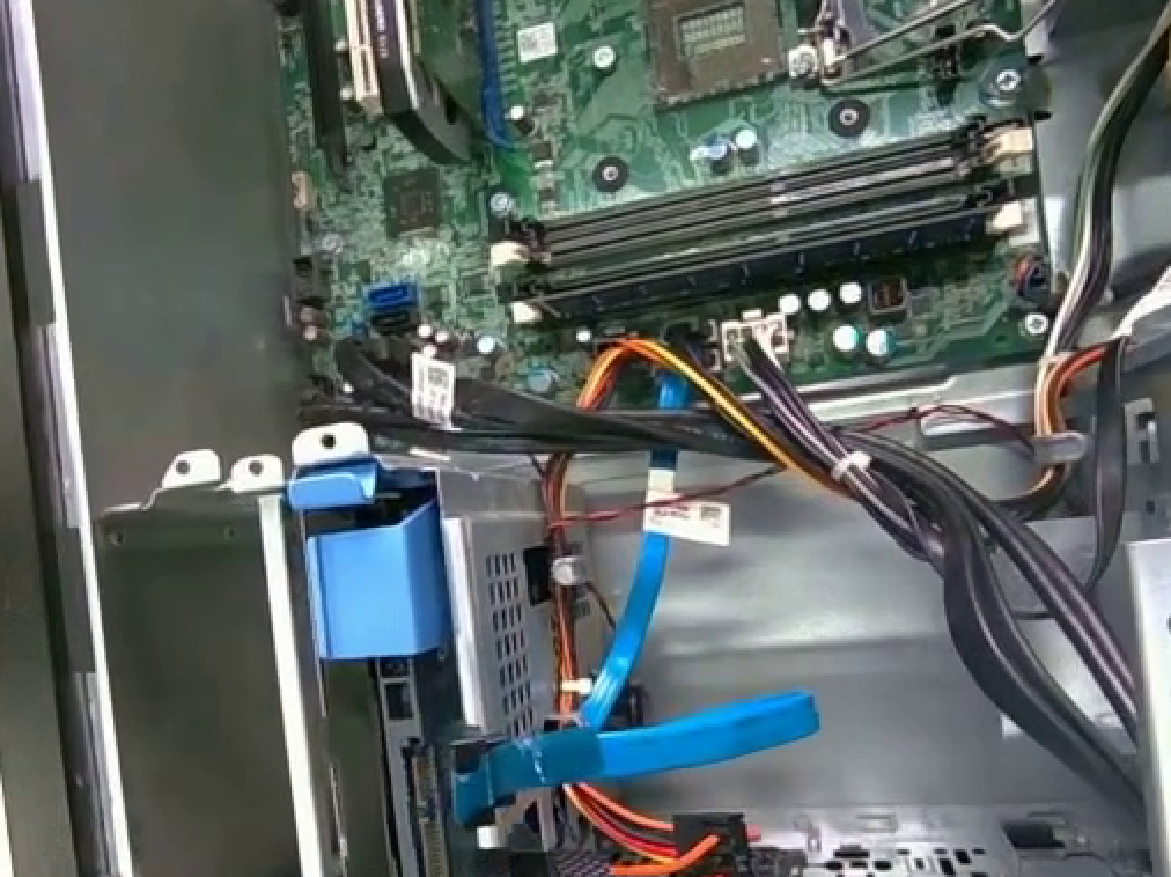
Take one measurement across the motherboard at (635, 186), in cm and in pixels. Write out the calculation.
Real size ≈ 24.3 cm
Edges: (292, 186), (1037, 186)
Size in the image = 1037 − 292 = 745 px
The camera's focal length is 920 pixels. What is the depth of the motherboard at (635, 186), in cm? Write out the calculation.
Depth = focal length × real size ÷ size in the image = 920 × 24.3 ÷ 745 = 30.0 cm
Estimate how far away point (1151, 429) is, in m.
0.207
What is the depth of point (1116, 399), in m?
0.207
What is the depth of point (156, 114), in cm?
25.7
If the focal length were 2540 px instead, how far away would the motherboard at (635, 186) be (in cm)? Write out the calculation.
Depth = focal length × real size ÷ size in the image = 2540 × 24.3 ÷ 745 = 82.8 cm
